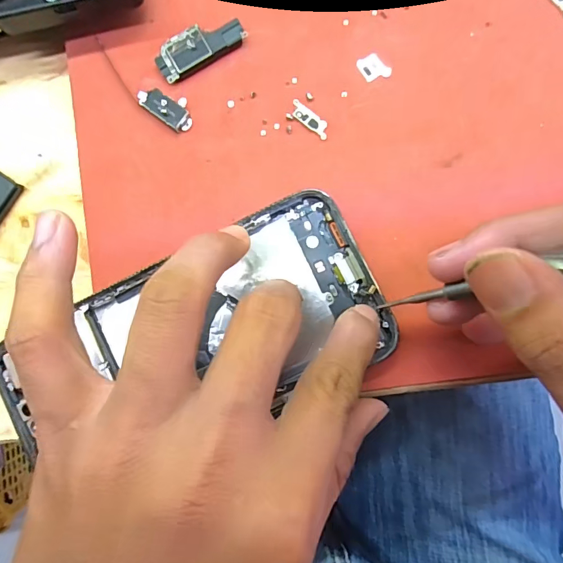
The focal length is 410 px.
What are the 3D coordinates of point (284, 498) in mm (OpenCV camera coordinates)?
(1, 53, 99)

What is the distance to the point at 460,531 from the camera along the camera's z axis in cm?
29.2

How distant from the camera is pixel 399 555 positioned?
31.8cm

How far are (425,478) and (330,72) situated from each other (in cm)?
28.3

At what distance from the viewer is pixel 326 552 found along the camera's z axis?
12.14 inches

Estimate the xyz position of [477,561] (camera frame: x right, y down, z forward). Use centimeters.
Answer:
(13.9, 19.8, 28.8)

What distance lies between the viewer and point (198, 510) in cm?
9.3

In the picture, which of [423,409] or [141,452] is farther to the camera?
[423,409]

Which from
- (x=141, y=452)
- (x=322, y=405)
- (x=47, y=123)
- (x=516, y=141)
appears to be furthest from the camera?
(x=47, y=123)

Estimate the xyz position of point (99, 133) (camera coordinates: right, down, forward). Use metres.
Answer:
(-0.083, -0.067, 0.185)

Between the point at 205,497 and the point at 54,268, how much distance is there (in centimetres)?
7.5

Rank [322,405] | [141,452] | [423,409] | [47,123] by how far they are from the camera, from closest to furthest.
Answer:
[141,452] → [322,405] → [47,123] → [423,409]

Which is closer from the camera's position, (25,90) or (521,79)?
(521,79)

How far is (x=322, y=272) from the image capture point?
0.568ft

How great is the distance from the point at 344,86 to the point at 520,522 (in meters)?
0.313

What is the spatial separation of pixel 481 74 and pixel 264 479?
180mm

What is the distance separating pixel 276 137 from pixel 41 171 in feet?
0.369

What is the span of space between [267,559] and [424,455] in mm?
247

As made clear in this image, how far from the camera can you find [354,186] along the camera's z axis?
17.3 cm

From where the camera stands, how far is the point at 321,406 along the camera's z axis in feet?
0.403

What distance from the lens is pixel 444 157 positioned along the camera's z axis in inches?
6.80

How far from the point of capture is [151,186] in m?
0.182

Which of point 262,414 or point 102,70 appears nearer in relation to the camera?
point 262,414
